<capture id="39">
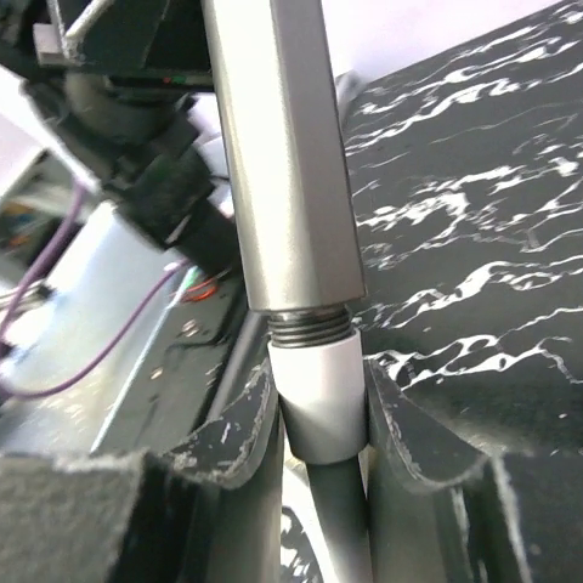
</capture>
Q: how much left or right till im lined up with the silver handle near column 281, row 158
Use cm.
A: 0.9 cm left
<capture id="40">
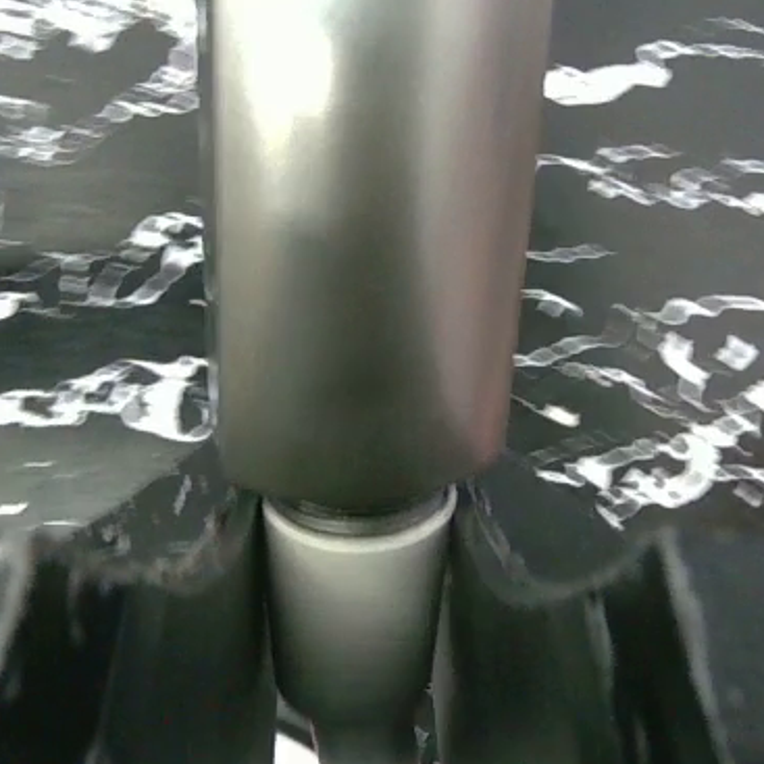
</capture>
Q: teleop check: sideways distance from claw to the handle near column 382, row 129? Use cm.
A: 0.3 cm right
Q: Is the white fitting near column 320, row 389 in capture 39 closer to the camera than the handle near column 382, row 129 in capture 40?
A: no
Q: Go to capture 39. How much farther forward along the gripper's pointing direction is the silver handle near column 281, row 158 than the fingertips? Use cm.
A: about 0.6 cm
